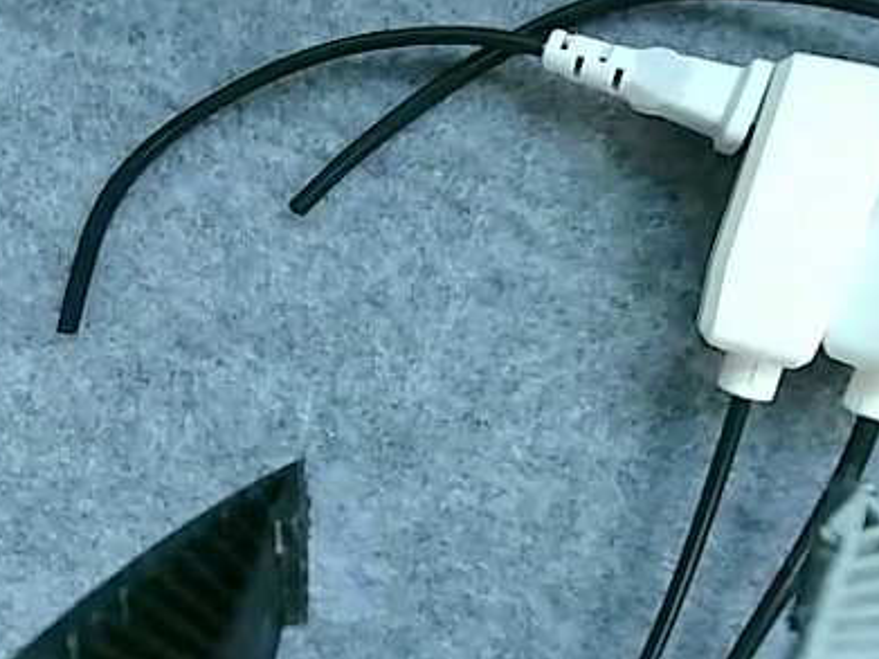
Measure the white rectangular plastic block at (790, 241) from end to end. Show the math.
Real span ~ 5.5 cm
Edges: (738, 395), (852, 63)
Span in the image = sqrt((852 - 738)**2 + (395 - 63)**2) = 351 px
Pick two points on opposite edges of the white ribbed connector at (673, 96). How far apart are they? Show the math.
Real span ~ 3.2 cm
Edges: (579, 82), (759, 109)
Span in the image = sqrt((759 - 579)**2 + (109 - 82)**2) = 182 px
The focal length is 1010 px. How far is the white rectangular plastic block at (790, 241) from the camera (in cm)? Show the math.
Depth = focal length * real span / span in the image = 1010 * 5.5 / 351 = 15.8 cm
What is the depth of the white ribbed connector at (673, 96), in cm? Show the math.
Depth = focal length * real span / span in the image = 1010 * 3.2 / 182 = 17.8 cm
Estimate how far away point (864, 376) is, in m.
0.165
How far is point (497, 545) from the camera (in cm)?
20.8
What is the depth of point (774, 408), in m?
0.194
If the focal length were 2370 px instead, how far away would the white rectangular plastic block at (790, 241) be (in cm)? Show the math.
Depth = focal length * real span / span in the image = 2370 * 5.5 / 351 = 37.1 cm
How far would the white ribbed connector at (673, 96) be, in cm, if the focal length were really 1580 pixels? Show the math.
Depth = focal length * real span / span in the image = 1580 * 3.2 / 182 = 27.8 cm
